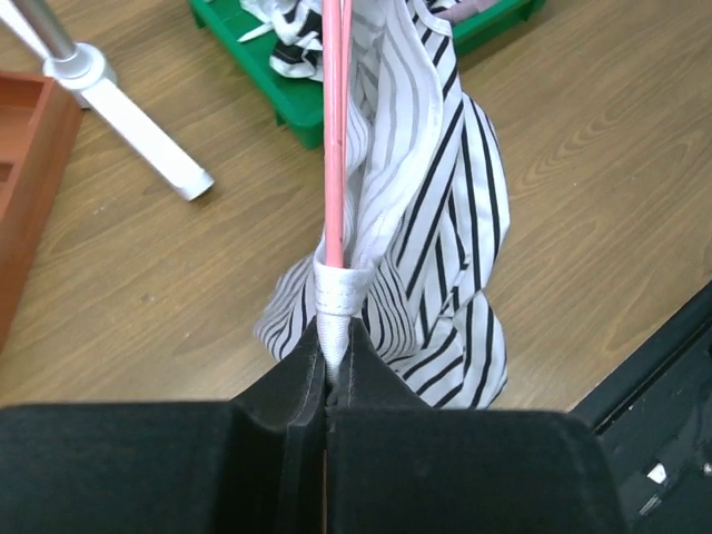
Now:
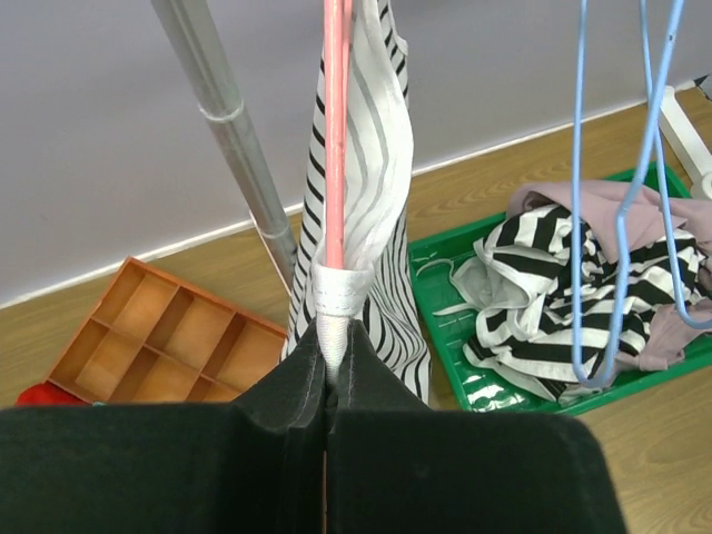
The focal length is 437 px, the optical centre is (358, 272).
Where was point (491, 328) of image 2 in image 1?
[289, 20]
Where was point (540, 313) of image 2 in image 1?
out of view
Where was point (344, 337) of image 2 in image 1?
moved
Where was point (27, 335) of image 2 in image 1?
out of view
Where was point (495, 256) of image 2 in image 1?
out of view
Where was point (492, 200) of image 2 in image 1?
out of view
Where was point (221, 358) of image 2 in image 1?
out of view
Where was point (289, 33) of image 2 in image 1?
out of view
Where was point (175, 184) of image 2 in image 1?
out of view
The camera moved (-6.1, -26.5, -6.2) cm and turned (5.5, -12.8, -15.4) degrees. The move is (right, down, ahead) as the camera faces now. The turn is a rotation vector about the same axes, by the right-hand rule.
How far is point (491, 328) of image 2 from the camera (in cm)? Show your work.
Same point in image 1: (289, 20)
Lens distortion: small
Without the rotation = (289, 20) rotated by (-5.5, 12.8, 15.4) degrees = (448, 75)
Parallax in y = 75 − 328 = -253 px
Pixels from centre = 75 − 272 = -197 px
Depth = (focal length × move down − pixels from centre × move ahead) / parallax = (437 × (-26.5) − (-197) × (-6.2)) / (-253) = (-11580.5 − 1221.4) / (-253) = -12801.9 / (-253) = 50.6 cm
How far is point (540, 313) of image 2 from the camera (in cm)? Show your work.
Same point in image 1: out of view, so can't triangulate
Depth ≈ 48.2 cm
